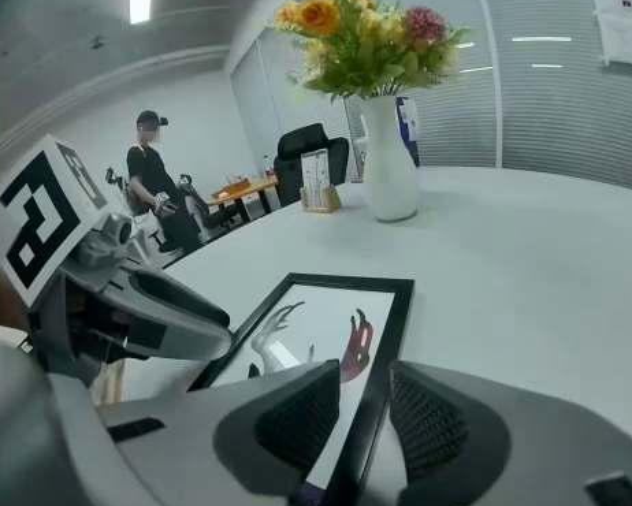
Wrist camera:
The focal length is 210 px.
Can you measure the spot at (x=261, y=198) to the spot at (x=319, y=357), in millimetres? 2479 mm
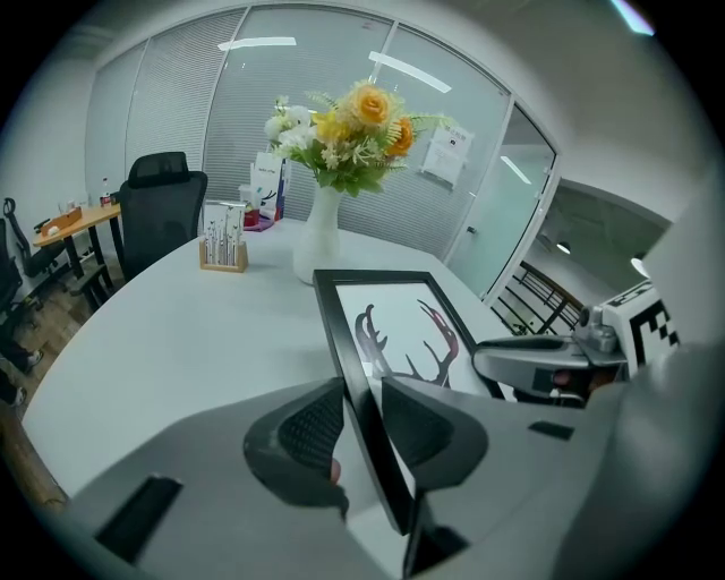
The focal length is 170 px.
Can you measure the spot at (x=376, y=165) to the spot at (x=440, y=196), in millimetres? 1203 mm
